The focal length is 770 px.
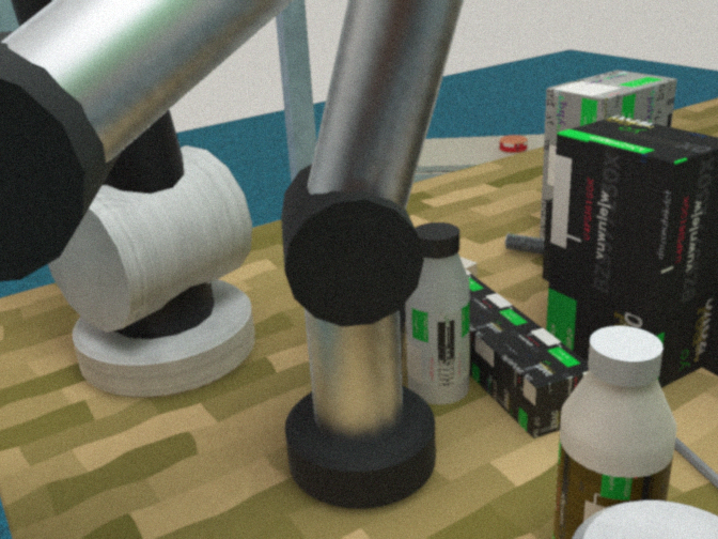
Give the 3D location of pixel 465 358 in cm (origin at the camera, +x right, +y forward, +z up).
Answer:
(7.3, 53.3, -6.1)

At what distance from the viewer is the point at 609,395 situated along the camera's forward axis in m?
0.345

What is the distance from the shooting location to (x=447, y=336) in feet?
1.692

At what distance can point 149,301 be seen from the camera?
1.748 ft

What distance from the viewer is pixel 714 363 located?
0.553m

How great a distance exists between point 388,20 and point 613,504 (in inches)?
9.52

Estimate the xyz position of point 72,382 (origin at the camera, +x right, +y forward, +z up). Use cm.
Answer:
(-22.2, 58.7, -8.7)

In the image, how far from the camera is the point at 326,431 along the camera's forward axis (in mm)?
455

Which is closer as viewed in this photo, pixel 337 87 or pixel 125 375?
pixel 337 87

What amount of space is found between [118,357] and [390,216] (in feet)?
0.891

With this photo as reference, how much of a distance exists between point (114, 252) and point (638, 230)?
0.340 m

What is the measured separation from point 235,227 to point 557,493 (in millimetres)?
305

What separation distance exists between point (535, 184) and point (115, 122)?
2.390 feet

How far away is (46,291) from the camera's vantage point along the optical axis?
0.737m

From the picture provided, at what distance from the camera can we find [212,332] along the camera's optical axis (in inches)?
22.68

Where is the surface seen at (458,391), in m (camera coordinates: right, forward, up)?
(0.069, 0.539, -0.085)

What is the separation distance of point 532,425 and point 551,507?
0.208 feet

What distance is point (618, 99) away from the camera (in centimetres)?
67.7

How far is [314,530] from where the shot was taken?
43.5 cm
